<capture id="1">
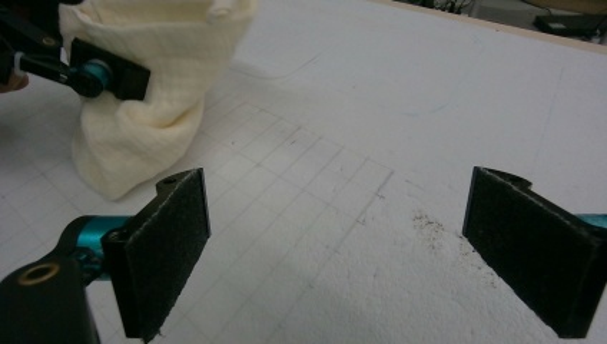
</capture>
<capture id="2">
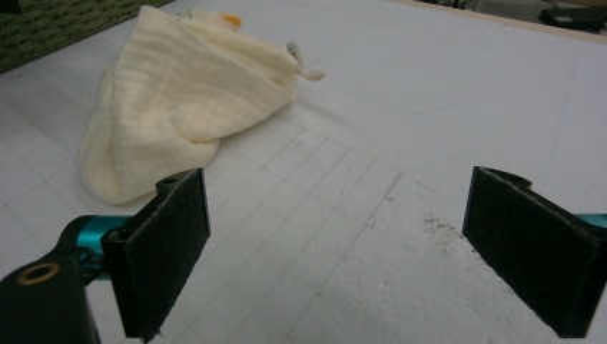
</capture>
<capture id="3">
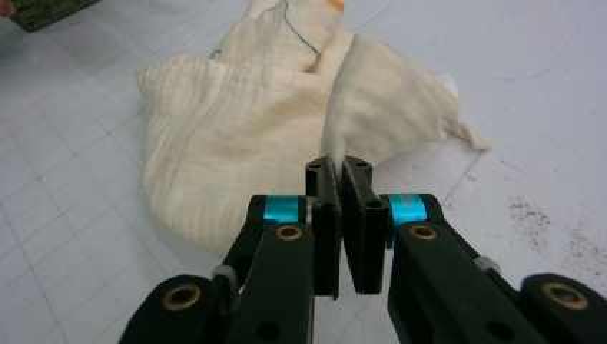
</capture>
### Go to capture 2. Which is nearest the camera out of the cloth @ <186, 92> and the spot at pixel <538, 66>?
the cloth @ <186, 92>

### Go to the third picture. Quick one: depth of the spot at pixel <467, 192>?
162 mm

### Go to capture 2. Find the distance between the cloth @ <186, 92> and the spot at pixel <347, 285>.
152 mm

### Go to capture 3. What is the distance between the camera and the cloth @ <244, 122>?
138 mm

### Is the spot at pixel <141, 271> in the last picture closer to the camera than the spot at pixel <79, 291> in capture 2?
no

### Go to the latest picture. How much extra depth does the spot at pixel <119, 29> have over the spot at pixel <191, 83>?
123 mm

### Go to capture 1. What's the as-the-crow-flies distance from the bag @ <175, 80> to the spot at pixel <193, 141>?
56 mm

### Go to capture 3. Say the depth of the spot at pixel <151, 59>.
259 mm

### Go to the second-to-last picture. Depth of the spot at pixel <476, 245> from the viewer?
92 mm

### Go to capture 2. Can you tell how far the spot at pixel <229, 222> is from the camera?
182 mm

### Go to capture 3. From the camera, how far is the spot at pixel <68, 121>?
224 mm

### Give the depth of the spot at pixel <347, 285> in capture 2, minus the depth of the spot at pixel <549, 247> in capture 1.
86 mm

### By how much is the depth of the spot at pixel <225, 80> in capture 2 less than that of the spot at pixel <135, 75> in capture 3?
45 mm

